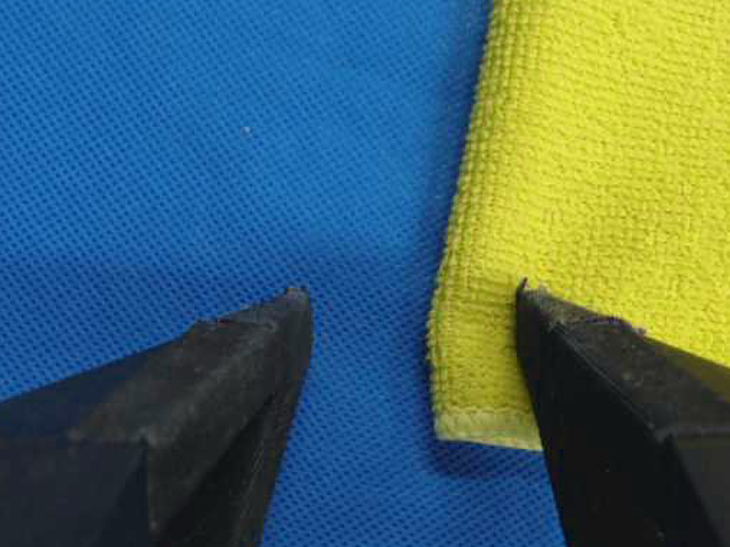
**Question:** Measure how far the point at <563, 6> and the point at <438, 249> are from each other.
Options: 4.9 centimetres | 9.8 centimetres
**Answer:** 4.9 centimetres

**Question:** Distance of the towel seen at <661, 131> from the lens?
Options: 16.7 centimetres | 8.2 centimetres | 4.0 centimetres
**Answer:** 16.7 centimetres

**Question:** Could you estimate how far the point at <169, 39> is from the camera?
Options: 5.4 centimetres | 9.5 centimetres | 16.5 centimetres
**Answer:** 16.5 centimetres

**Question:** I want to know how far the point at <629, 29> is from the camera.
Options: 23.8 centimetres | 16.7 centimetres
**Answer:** 16.7 centimetres

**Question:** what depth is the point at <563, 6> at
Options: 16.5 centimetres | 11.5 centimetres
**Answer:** 16.5 centimetres

